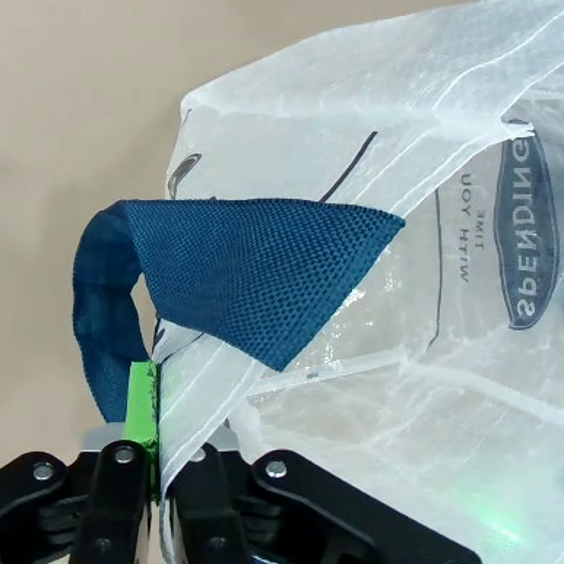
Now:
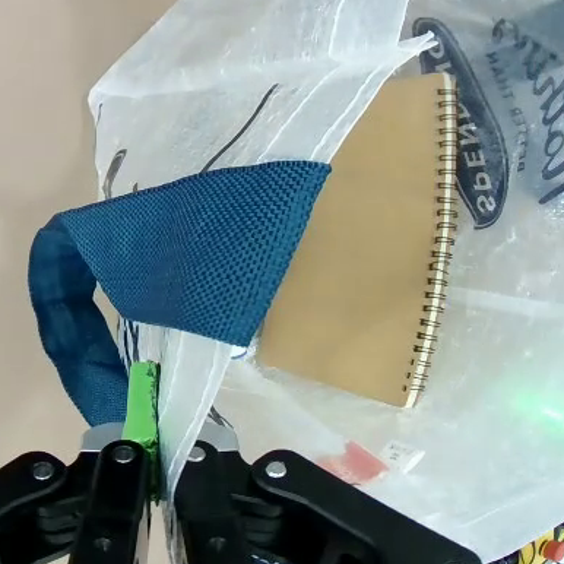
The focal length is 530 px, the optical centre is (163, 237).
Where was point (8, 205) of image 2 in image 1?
[57, 175]
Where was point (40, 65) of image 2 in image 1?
[128, 50]
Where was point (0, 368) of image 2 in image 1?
[0, 334]
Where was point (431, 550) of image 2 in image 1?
on the gripper
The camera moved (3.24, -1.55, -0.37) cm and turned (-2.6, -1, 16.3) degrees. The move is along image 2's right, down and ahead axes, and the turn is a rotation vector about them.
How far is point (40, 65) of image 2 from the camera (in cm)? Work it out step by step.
In image 1: (128, 50)
Lens distortion: too large to triangulate
Estimated depth: about 38.0 cm
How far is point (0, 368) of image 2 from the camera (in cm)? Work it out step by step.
In image 1: (0, 334)
Lens distortion: too large to triangulate
Estimated depth: about 37.7 cm
